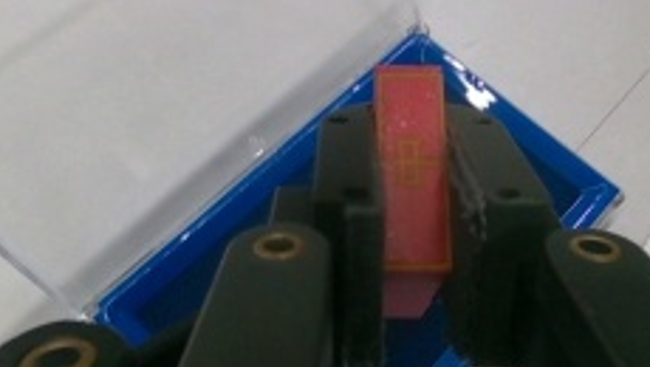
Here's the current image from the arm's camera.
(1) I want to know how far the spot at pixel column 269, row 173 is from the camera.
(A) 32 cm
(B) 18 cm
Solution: B
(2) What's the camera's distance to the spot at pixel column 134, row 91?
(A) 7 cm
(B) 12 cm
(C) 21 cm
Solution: C
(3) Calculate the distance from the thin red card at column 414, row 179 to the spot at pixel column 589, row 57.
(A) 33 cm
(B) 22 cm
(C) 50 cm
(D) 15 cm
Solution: D
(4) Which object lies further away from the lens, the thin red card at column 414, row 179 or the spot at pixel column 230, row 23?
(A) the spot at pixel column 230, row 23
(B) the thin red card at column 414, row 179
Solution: A
